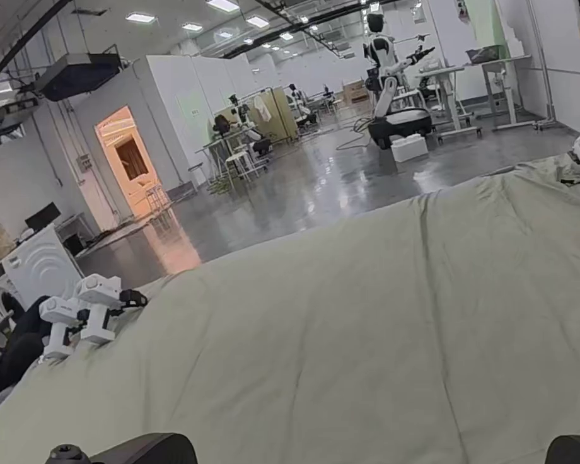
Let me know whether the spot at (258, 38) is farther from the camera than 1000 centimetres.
no

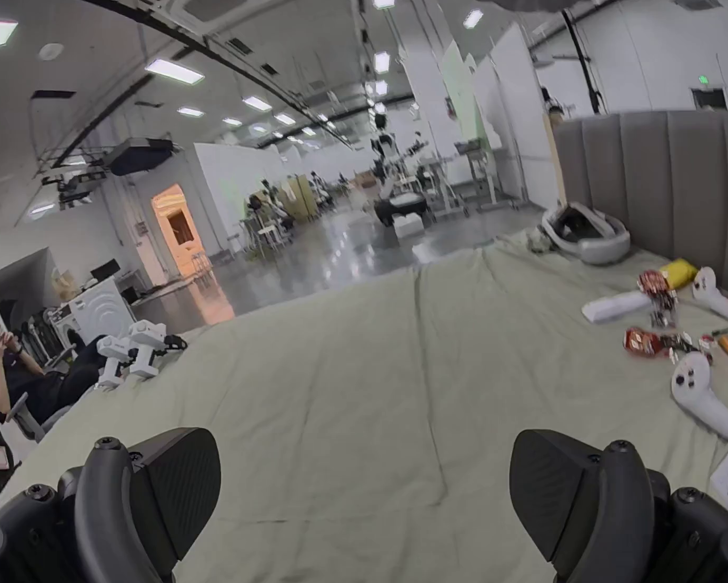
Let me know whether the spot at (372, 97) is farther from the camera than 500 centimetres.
yes

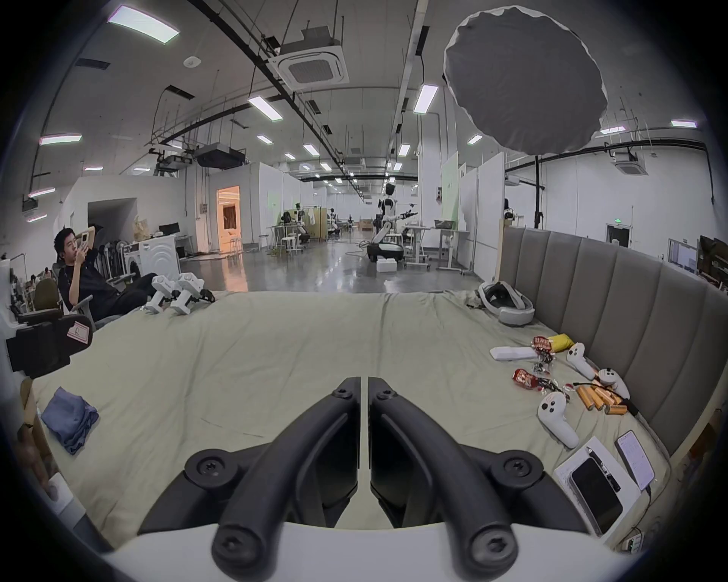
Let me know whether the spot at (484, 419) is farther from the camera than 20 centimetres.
yes

